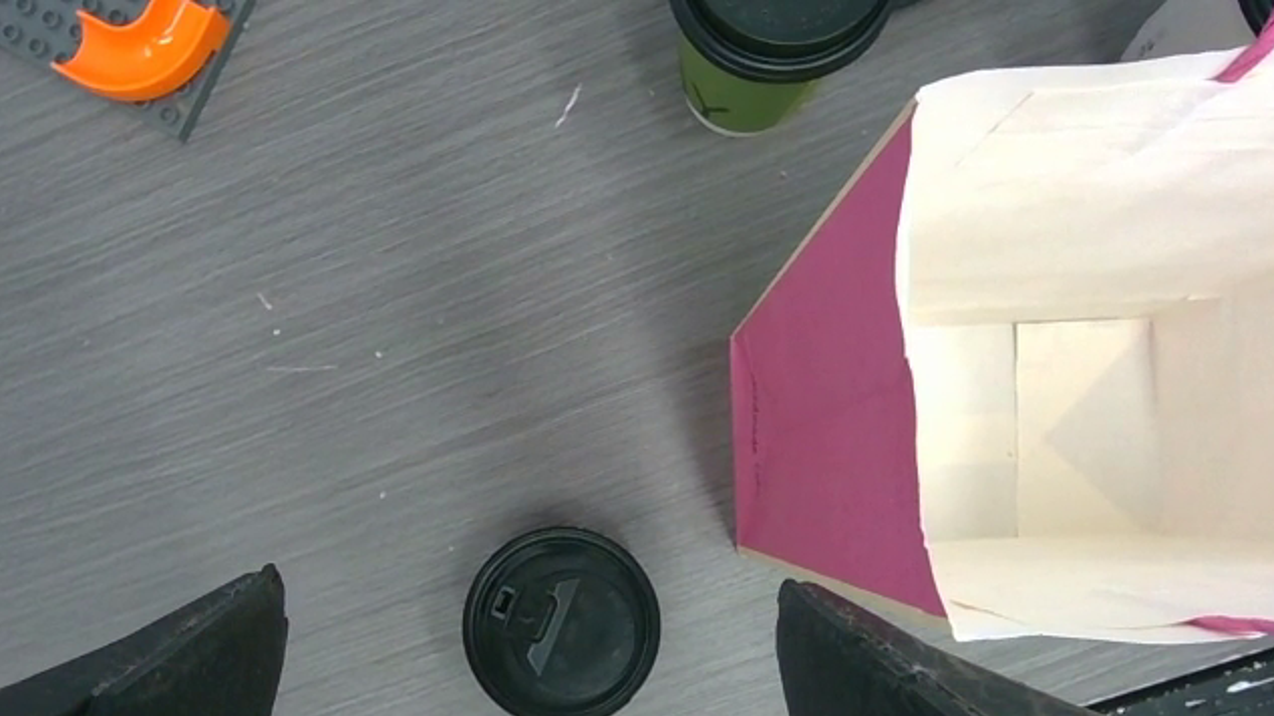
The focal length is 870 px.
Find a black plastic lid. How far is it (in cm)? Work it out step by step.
Pixel: (783, 41)
Edges: (691, 41), (872, 41)
Span in the image = 872 - 691 = 181 px
True span: about 6.8 cm
Distance from the camera = focal length * true span / span in the image = 870 * 6.8 / 181 = 32.7 cm
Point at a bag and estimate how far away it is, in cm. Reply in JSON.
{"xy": [1067, 332], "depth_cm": 43.0}
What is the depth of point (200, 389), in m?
0.461
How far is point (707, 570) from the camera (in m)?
0.447
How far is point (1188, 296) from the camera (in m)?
0.384
